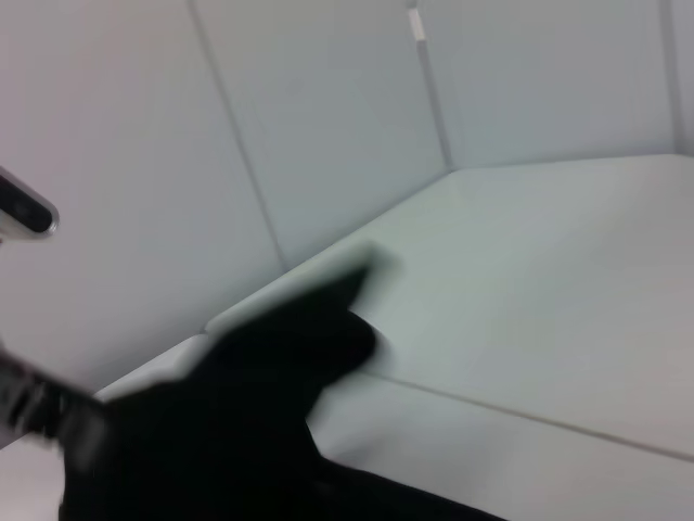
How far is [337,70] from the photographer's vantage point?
39.67 inches

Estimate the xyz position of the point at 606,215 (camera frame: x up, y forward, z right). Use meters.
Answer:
(0.057, 0.804, 0.307)

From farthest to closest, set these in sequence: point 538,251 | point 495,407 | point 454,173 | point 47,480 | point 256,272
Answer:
1. point 454,173
2. point 256,272
3. point 538,251
4. point 47,480
5. point 495,407

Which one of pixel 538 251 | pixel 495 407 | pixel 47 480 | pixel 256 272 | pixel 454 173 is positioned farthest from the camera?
pixel 454 173

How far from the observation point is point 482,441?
0.486 metres

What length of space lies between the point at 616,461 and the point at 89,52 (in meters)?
0.720

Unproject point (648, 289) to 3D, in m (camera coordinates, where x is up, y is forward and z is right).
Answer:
(-0.025, 0.614, 0.273)

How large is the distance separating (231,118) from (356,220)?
0.275 metres

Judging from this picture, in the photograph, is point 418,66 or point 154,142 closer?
point 154,142

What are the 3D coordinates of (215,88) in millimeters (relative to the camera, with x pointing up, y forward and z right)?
(236, 899, -188)

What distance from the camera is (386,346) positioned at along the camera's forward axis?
66.9 centimetres

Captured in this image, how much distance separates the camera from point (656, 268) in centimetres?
64.5

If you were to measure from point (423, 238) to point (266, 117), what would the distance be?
0.938 ft

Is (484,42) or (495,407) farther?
(484,42)

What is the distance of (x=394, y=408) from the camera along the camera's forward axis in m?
0.562

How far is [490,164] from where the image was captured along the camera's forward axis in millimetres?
1160

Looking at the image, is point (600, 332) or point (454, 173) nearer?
point (600, 332)

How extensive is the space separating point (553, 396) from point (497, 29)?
2.241ft

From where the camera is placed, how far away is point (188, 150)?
89.3 cm

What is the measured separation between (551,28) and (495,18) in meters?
0.093

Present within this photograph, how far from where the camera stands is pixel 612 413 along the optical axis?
1.544ft

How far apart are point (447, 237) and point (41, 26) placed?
0.561 meters

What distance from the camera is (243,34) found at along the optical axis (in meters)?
0.907
